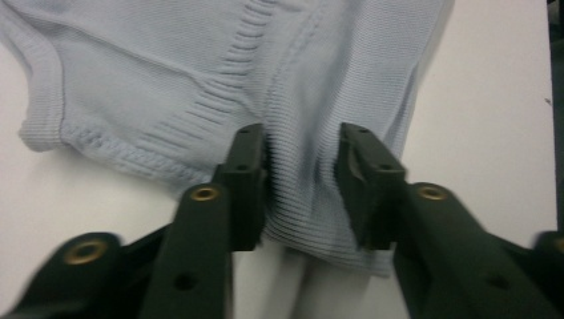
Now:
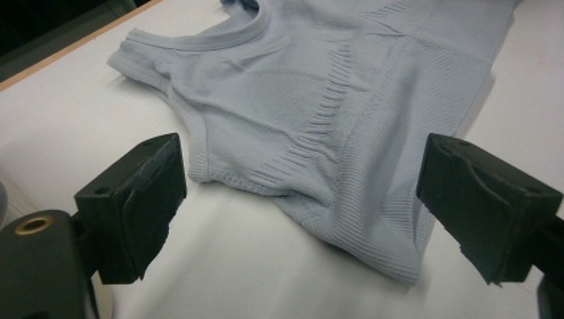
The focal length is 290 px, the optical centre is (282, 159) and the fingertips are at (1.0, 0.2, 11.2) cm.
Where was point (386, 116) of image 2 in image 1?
[325, 48]
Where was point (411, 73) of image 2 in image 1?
out of view
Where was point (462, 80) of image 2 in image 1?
out of view
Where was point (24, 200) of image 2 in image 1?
out of view
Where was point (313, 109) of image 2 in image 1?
[227, 38]
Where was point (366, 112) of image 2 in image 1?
[299, 42]
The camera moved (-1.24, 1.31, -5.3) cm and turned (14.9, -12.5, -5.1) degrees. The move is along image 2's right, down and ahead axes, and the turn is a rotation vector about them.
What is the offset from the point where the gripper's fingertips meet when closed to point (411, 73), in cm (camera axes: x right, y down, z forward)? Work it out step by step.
In image 1: out of view, so can't triangulate
Depth by eye: about 20.5 cm
Right of the camera = (x - centre x) * depth / focal length = (411 - 282) * 20.5 / 290 = 9.1 cm
Down from the camera = (y - centre y) * depth / focal length = (73 - 159) * 20.5 / 290 = -6.1 cm
Offset = (right, down, depth) - fingertips = (9.1, -6.1, 20.5) - (1.0, 0.2, 11.2) = (8.1, -6.3, 9.3) cm
Between the fingers? no
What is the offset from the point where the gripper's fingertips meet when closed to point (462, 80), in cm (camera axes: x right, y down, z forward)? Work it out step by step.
In image 1: out of view, so can't triangulate
Depth by eye: about 20.2 cm
Right of the camera: about 12.7 cm
Down from the camera: about -5.6 cm
Offset = (right, down, depth) - fingertips = (12.7, -5.6, 20.2) - (1.0, 0.2, 11.2) = (11.7, -5.8, 9.0) cm
Between the fingers? no
